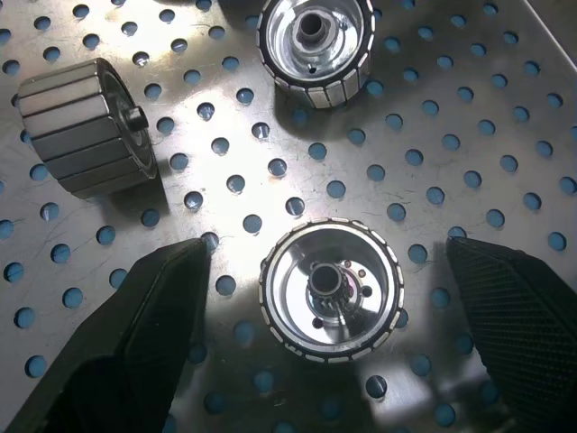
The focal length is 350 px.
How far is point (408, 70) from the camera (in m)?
0.123
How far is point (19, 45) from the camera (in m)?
0.126
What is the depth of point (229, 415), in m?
0.095
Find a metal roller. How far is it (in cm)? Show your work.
Position in the image: (85, 124)
Edges: (69, 67), (106, 193)
Size in pixels = sqrt((106 - 69)^2 + (193 - 67)^2) = 131 px
Actual size: about 3.4 cm
Distance from the camera = focal length * actual size / size in pixels = 350 * 3.4 / 131 = 9.1 cm
